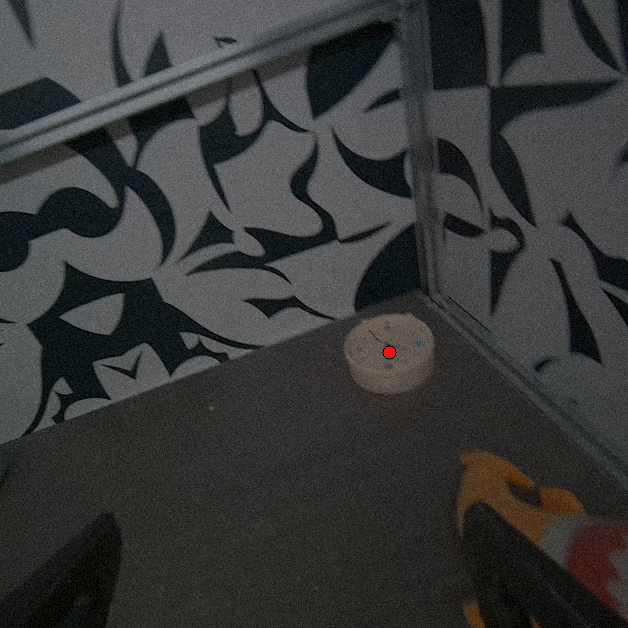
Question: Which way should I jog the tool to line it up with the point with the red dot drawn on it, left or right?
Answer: right

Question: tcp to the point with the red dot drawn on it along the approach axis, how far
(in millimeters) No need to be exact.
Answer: approx. 357 millimetres

